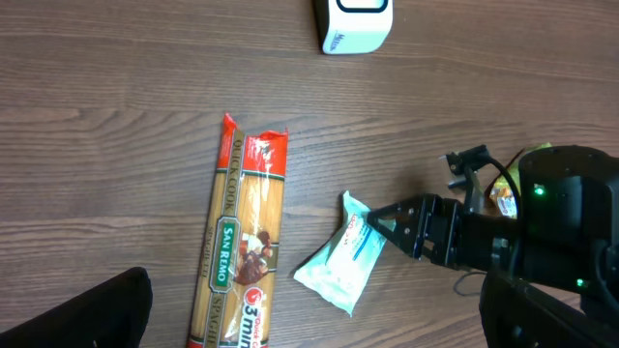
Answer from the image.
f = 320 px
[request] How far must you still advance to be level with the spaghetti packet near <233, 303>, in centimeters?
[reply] Close to 16.4 centimeters.
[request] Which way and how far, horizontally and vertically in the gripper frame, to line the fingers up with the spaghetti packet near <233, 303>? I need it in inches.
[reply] Move the gripper 3.2 inches to the left and 7.6 inches down.
